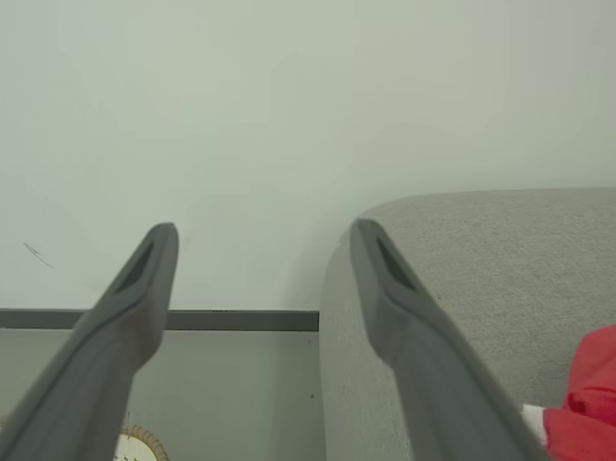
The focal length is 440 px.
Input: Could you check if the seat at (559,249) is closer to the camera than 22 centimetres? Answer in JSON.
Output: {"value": false}
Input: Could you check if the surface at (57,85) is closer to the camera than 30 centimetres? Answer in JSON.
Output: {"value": false}
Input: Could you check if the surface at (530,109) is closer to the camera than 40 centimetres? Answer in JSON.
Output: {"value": false}
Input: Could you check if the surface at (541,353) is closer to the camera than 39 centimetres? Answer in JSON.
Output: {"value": true}
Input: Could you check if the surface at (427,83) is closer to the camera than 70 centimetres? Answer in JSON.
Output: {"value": true}
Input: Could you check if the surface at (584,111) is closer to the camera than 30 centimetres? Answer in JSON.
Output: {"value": false}
